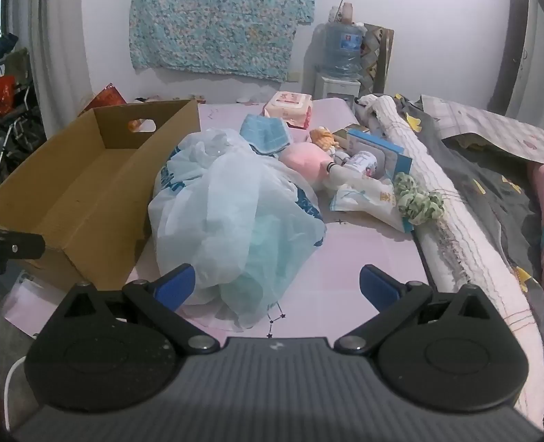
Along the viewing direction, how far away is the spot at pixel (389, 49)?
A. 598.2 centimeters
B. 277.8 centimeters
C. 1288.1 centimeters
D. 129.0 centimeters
D. 129.0 centimeters
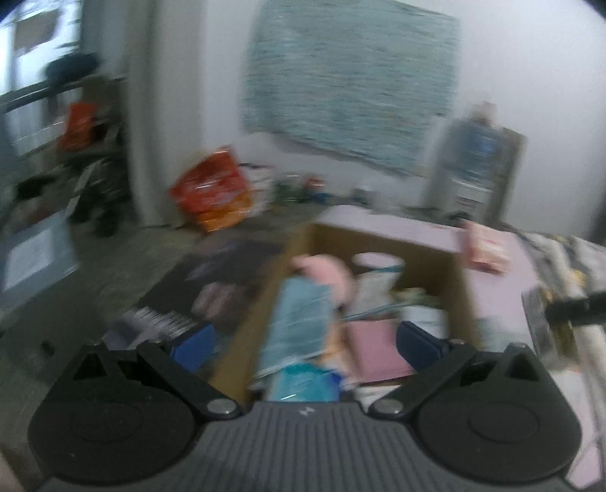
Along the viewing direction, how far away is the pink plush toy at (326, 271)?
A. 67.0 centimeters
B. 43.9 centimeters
B. 43.9 centimeters
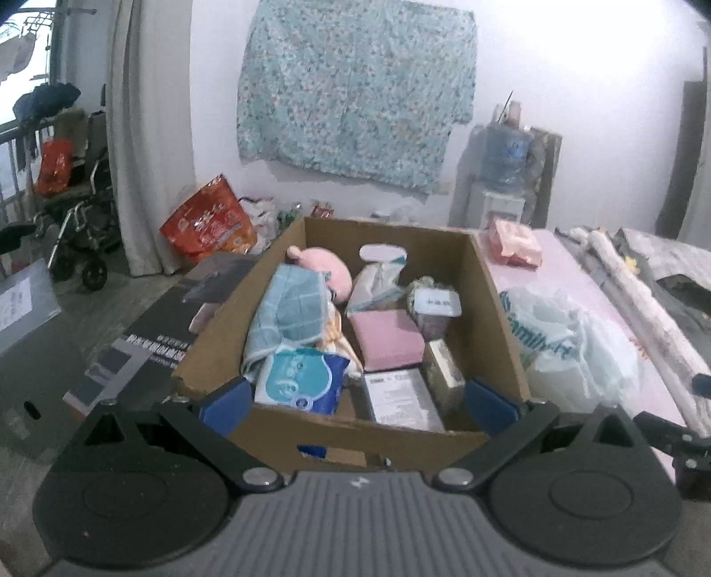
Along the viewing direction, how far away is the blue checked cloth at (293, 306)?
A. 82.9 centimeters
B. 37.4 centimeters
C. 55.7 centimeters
B. 37.4 centimeters
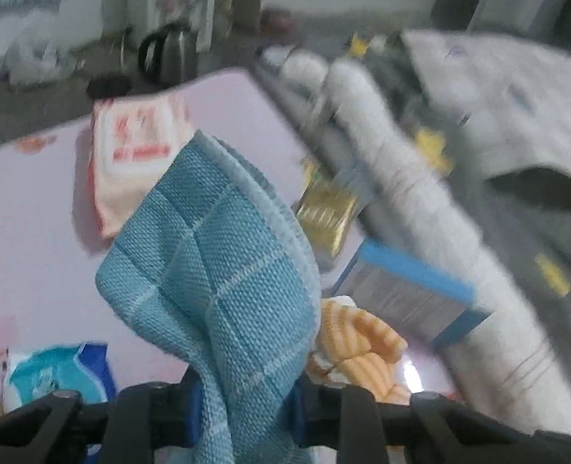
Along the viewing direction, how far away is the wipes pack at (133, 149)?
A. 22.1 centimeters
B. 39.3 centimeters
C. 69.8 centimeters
B. 39.3 centimeters
